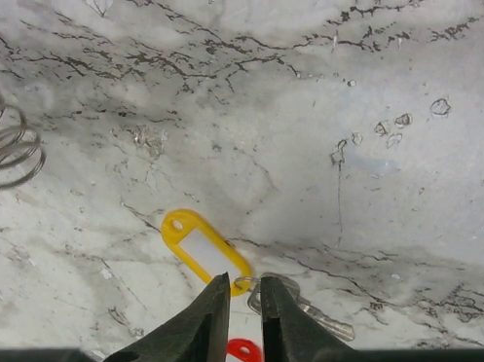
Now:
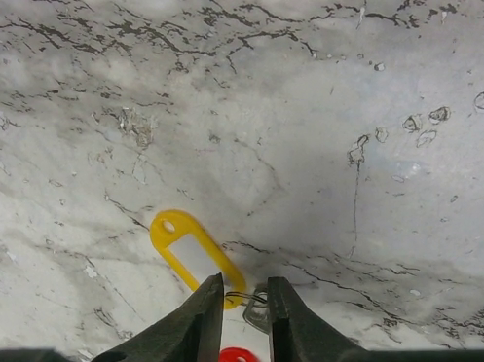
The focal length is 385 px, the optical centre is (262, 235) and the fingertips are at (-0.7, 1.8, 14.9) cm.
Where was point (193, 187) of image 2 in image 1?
[198, 190]
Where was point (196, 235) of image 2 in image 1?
[202, 230]
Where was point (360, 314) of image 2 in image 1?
[349, 300]
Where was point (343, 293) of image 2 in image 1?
[333, 280]
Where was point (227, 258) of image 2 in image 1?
[232, 250]
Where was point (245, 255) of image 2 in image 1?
[246, 250]
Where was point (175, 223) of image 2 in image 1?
[183, 221]
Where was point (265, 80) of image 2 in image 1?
[258, 97]
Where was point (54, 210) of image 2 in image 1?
[74, 217]
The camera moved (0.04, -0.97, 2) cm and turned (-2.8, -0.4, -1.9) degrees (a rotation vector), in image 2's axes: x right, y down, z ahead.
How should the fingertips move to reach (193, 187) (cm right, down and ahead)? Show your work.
Same point in image 1: (198, 190)
Lens distortion: small
Corrected for the turn = (198, 190) rotated by (2.8, 0.4, 1.9) degrees = (202, 169)
Disparity in y = 169 - 187 = -18 px
Pixels from centre = 169 - 235 = -66 px
Depth = (focal length * move down - pixels from centre * move ahead) / disparity = (385 * (-0.97) - (-66) * 2) / (-18) = (-373.45 - (-132)) / (-18) = -241.45 / (-18) = 13.4 cm
Right of the camera = (x - centre x) * depth / focal length = (193 - 262) * 13.4 / 385 = -2.4 cm
Down from the camera = (y - centre y) * depth / focal length = (187 - 235) * 13.4 / 385 = -1.7 cm
Offset = (right, down, depth) - fingertips = (-2.4, -1.7, 13.4) - (-0.7, 1.8, 14.9) = (-1.7, -3.5, -1.5) cm
Between the fingers? no
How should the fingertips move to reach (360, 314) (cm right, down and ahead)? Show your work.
Same point in image 1: (349, 300)
Lens distortion: small
Corrected for the turn = (349, 300) rotated by (2.8, 0.4, 1.9) degrees = (349, 284)
Disparity in y = 284 - 314 = -30 px
Pixels from centre = 284 - 235 = 49 px
Depth = (focal length * move down - pixels from centre * move ahead) / disparity = (385 * (-0.97) - 49 * 2) / (-30) = (-373.45 - 98) / (-30) = -471.45 / (-30) = 15.7 cm
Right of the camera = (x - centre x) * depth / focal length = (360 - 262) * 15.7 / 385 = 4.0 cm
Down from the camera = (y - centre y) * depth / focal length = (314 - 235) * 15.7 / 385 = 3.2 cm
Offset = (right, down, depth) - fingertips = (4.0, 3.2, 15.7) - (-0.7, 1.8, 14.9) = (4.7, 1.4, 0.8) cm
Between the fingers? maybe
